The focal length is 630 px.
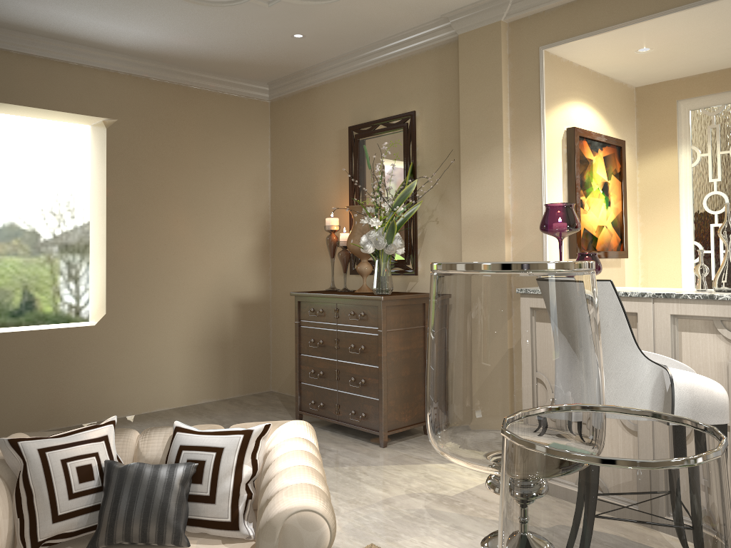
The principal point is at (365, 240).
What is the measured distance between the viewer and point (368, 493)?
8.92 feet

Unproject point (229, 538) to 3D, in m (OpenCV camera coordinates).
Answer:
(-0.32, 0.70, 1.48)

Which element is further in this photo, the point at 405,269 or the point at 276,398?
the point at 276,398

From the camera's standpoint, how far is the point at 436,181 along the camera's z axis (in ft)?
12.2

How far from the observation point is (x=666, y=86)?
3.82 m

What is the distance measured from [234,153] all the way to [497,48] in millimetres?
2217

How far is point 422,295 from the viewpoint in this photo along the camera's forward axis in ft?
11.7

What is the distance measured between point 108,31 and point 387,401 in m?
2.69

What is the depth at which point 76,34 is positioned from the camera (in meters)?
3.79

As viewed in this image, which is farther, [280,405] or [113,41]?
[280,405]

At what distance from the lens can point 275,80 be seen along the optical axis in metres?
4.85

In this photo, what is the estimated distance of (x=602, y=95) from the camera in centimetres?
365

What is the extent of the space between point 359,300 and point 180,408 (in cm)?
170

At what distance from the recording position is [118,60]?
163 inches

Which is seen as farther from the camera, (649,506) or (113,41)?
(113,41)

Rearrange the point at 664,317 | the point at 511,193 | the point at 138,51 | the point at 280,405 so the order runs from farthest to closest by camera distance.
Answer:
the point at 280,405 > the point at 138,51 > the point at 511,193 > the point at 664,317

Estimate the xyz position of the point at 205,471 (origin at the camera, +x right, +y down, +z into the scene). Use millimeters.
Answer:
(-382, 551, 1506)

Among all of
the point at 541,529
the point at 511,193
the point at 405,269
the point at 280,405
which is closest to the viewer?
the point at 541,529

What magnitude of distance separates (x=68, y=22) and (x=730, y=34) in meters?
3.49

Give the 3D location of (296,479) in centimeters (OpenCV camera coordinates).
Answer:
(-14, 50, 131)

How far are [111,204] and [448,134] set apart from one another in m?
2.21

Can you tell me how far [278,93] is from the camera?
15.9ft

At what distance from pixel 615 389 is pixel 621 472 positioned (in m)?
1.39
